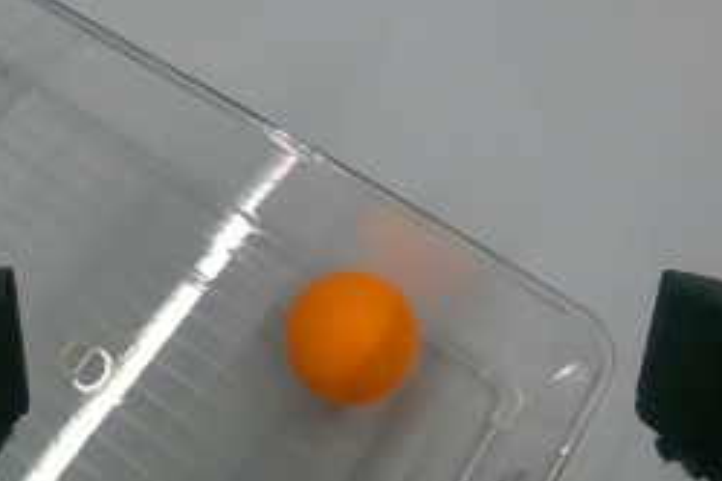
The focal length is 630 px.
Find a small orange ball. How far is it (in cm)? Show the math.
Position in the image: (349, 328)
Edges: (285, 339), (416, 339)
Apparent size = 416 − 285 = 131 px
Physical size ≈ 3.7 cm
Depth = focal length × physical size ÷ apparent size = 630 × 3.7 ÷ 131 = 17.8 cm
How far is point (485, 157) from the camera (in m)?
0.23
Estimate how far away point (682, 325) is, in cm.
7.9
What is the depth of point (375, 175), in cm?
23.5
